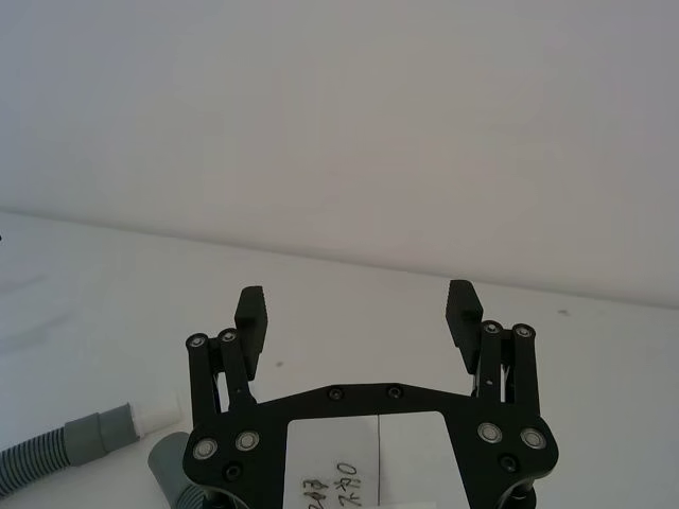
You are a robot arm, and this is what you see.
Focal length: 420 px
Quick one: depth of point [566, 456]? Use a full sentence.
From where the picture was taken, point [566, 456] is about 28.0 cm away.
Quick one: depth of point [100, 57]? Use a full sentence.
From where the picture was taken, point [100, 57] is about 43.1 cm away.
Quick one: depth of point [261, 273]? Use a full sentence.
From where the picture was taken, point [261, 273] is about 43.3 cm away.
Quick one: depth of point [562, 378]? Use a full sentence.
From where the picture was taken, point [562, 378] is about 33.4 cm away.
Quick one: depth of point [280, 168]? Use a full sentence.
From where the picture was taken, point [280, 168] is about 45.1 cm away.
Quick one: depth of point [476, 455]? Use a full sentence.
From where the picture was taken, point [476, 455] is about 10.1 cm away.
